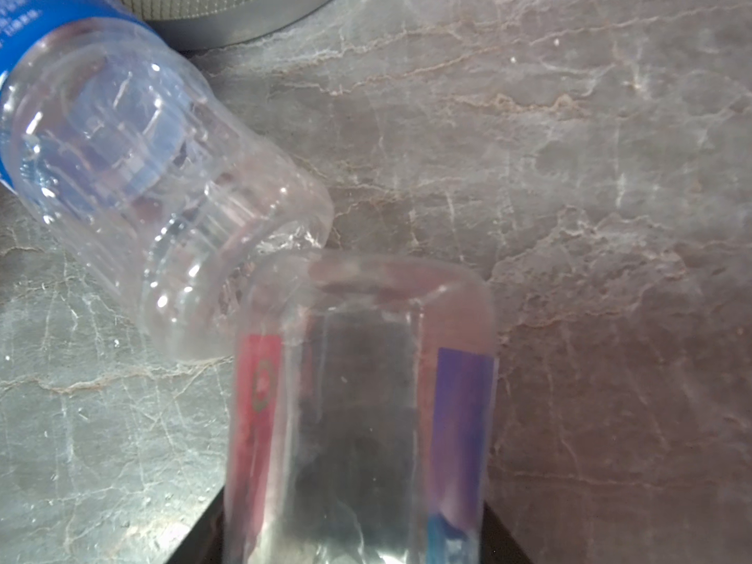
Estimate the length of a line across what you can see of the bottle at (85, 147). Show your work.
True size ≈ 5.8 cm
Endpoints: (29, 209), (174, 52)
Size in pixels = √((174 − 29)² + (209 − 52)²) = 214 px
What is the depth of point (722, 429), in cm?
11.9
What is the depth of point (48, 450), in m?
0.137
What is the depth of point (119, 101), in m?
0.086
